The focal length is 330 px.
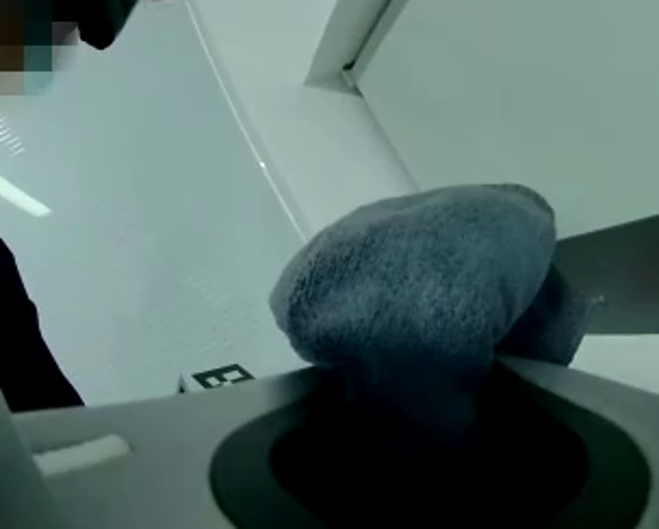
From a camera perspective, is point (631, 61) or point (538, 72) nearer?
point (631, 61)

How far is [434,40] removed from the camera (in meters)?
0.555

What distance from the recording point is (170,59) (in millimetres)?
806

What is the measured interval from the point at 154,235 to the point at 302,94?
19.68 inches

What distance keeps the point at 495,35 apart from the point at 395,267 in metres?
0.585

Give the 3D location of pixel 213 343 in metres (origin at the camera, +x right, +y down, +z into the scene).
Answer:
(-0.263, 0.179, 0.788)

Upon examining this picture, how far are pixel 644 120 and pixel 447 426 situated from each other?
1.727 ft

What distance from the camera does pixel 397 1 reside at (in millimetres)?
567

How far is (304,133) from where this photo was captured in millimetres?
827

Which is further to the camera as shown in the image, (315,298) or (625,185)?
(625,185)

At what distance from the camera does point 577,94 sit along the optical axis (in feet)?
1.219

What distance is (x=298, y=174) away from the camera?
82.1cm

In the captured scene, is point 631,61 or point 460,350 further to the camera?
point 631,61

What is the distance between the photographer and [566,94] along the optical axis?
386 millimetres

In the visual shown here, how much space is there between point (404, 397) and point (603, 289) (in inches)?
24.35

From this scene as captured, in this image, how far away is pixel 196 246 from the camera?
793 millimetres

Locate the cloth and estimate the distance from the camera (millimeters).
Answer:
(417, 274), 95 millimeters

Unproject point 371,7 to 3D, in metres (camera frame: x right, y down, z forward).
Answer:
(0.055, -0.555, 0.592)
